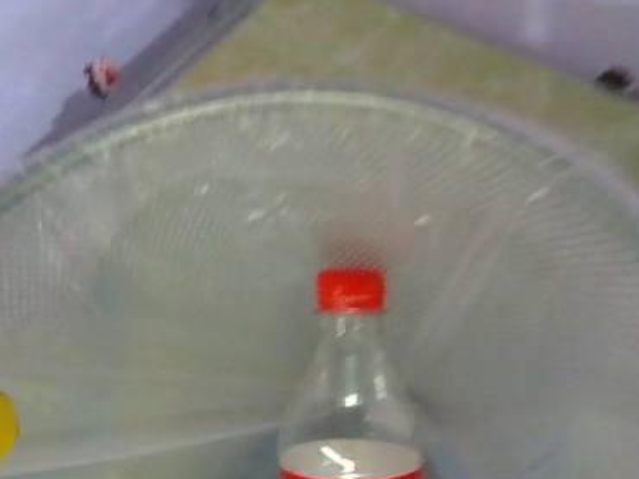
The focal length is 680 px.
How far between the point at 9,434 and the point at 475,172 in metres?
0.163

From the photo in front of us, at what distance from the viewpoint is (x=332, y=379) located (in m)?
0.286

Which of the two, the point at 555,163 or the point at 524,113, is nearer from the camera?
the point at 555,163

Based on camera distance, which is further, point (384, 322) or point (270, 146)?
point (384, 322)

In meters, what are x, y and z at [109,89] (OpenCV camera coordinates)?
(-0.216, -0.154, 0.711)

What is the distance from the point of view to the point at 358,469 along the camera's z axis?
0.263 meters

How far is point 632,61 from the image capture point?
0.553m

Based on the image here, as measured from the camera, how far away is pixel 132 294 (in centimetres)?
26.9

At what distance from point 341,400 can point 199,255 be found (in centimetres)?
8.5

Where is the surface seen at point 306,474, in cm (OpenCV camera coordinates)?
(-0.5, 9.5, 26.6)

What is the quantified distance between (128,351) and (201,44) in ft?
1.615

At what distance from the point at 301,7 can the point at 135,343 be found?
1.621 feet

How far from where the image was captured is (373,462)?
0.871 ft

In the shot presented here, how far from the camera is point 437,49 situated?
622 millimetres

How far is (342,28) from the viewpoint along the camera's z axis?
658 mm

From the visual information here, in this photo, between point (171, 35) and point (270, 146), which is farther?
point (171, 35)

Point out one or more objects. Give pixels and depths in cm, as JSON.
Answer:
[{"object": "bin", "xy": [299, 109], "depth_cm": 22.8}]

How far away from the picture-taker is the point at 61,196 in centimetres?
23.8
